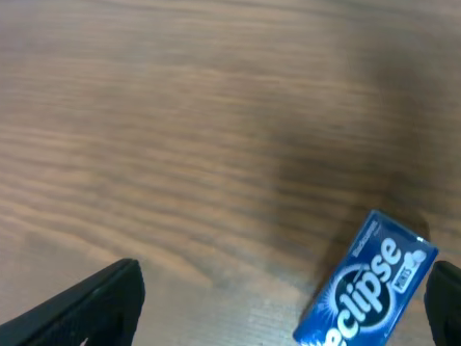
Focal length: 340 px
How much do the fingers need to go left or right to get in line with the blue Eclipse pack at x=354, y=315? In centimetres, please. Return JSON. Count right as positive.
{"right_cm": 3.5}
